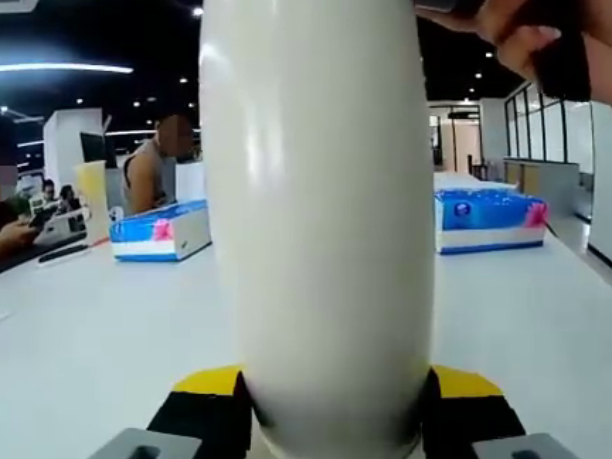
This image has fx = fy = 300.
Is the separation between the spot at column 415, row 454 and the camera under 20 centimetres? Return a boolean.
true
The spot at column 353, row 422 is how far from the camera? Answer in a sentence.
Along the camera's viewing axis, the spot at column 353, row 422 is 7 centimetres out.
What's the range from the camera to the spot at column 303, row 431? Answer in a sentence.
From where the picture was taken, the spot at column 303, row 431 is about 8 centimetres away.
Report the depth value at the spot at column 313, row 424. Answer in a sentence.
The depth of the spot at column 313, row 424 is 8 centimetres.
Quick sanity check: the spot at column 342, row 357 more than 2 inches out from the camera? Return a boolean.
true
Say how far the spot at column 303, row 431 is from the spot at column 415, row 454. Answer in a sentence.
The Euclidean distance from the spot at column 303, row 431 to the spot at column 415, row 454 measures 5 centimetres.
